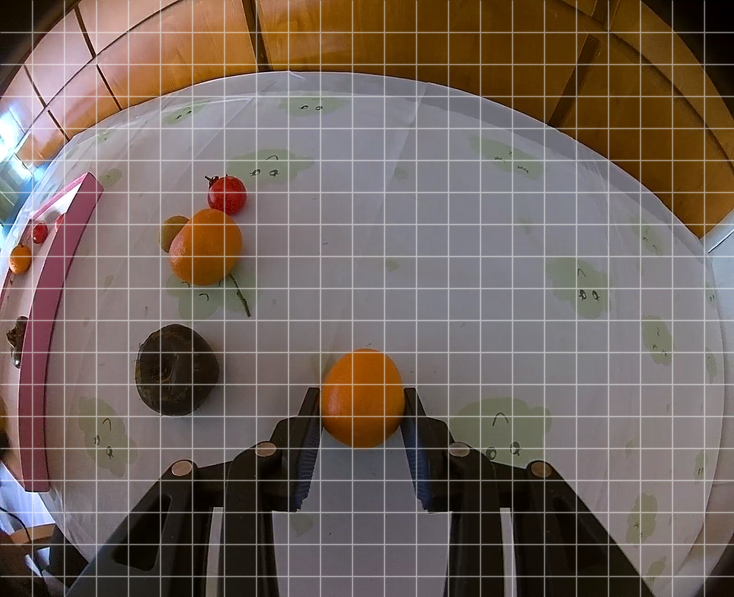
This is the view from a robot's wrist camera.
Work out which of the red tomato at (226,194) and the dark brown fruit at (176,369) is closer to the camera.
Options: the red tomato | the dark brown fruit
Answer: the dark brown fruit
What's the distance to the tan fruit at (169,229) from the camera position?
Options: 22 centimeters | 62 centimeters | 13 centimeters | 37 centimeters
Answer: 13 centimeters
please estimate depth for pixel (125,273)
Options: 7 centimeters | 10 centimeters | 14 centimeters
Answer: 14 centimeters
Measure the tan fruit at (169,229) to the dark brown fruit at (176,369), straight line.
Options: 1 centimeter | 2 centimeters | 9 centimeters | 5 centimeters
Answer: 9 centimeters
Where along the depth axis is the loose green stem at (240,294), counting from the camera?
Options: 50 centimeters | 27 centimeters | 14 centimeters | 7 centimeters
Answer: 14 centimeters
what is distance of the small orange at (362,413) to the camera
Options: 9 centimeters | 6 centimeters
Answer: 9 centimeters
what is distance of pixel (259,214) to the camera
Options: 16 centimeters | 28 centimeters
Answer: 16 centimeters
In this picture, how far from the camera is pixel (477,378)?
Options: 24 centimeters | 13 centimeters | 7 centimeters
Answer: 13 centimeters
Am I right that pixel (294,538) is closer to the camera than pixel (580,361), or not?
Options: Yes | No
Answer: Yes
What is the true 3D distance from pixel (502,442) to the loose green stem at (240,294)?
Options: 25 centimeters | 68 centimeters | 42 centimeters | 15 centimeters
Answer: 15 centimeters
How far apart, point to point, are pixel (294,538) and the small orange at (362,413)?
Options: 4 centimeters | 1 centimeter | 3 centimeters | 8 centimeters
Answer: 8 centimeters
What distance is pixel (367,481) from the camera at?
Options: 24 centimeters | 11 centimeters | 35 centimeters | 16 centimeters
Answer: 11 centimeters
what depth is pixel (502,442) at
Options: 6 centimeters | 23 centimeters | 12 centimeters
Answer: 12 centimeters
